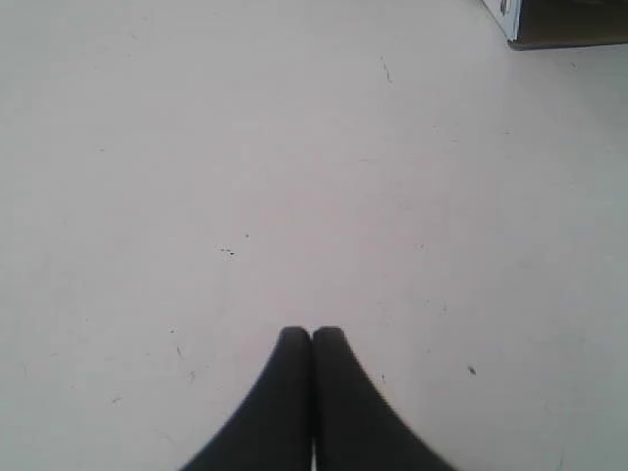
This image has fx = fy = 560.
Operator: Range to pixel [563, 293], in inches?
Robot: Its depth is about 11.2 in.
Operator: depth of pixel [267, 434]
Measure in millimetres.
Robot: Roughly 78 mm from the viewpoint.
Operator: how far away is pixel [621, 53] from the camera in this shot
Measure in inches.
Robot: 18.2 in or so.
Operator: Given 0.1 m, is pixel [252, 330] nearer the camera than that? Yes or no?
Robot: no
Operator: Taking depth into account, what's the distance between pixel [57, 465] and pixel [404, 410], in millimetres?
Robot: About 145 mm.
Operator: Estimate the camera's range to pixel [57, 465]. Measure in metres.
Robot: Maybe 0.230 m.
